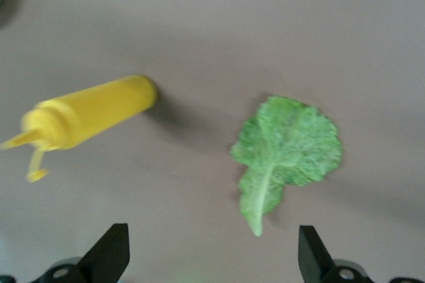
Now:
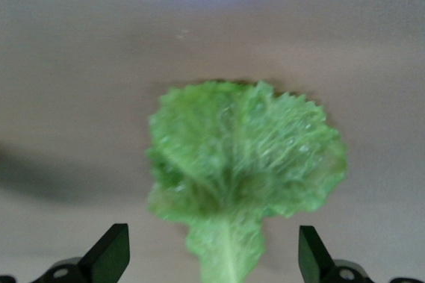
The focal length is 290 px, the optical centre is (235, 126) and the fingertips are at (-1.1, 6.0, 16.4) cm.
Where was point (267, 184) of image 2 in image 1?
[298, 156]
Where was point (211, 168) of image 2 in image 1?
[275, 138]
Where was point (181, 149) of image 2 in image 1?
[267, 123]
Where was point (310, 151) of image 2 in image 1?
[323, 148]
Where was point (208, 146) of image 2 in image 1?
[278, 128]
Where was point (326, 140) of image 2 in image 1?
[333, 145]
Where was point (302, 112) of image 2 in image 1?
[326, 127]
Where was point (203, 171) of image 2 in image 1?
[271, 138]
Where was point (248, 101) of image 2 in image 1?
[304, 113]
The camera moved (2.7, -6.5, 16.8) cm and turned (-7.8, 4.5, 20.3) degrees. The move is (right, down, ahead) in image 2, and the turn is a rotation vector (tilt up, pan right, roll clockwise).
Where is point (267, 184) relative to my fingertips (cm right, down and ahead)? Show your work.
In image 1: (298, 156)
Lens distortion: small
Without the rotation = (298, 156) rotated by (7.8, -4.5, -20.3) degrees = (274, 98)
Parallax in y = 98 - 184 = -86 px
Pixels from centre = 98 - 126 = -28 px
Depth = (focal length × move down - pixels from centre × move ahead) / parallax = (290 × (-6.5) - (-28) × 16.8) / (-86) = (-1885 - (-470.4)) / (-86) = -1414.6 / (-86) = 16.4 cm
Right of the camera = (x - centre x) × depth / focal length = (267 - 235) × 16.4 / 290 = 1.8 cm
Down from the camera = (y - centre y) × depth / focal length = (184 - 126) × 16.4 / 290 = 3.3 cm
Offset = (right, down, depth) - fingertips = (1.8, 3.3, 16.4) - (-1.1, 6.0, 16.4) = (2.9, -2.7, 0.0) cm
Is that point where the fingertips would close? no
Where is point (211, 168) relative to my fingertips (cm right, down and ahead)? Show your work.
In image 1: (275, 138)
Lens distortion: small
Without the rotation = (275, 138) rotated by (7.8, -4.5, -20.3) degrees = (247, 89)
Parallax in y = 89 - 168 = -79 px
Pixels from centre = 89 - 126 = -37 px
Depth = (focal length × move down - pixels from centre × move ahead) / parallax = (290 × (-6.5) - (-37) × 16.8) / (-79) = (-1885 - (-621.6)) / (-79) = -1263.4 / (-79) = 16.0 cm
Right of the camera = (x - centre x) × depth / focal length = (211 - 235) × 16.0 / 290 = -1.3 cm
Down from the camera = (y - centre y) × depth / focal length = (168 - 126) × 16.0 / 290 = 2.3 cm
Offset = (right, down, depth) - fingertips = (-1.3, 2.3, 16.0) - (-1.1, 6.0, 16.4) = (-0.2, -3.7, -0.4) cm
Is that point where the fingertips would close? no
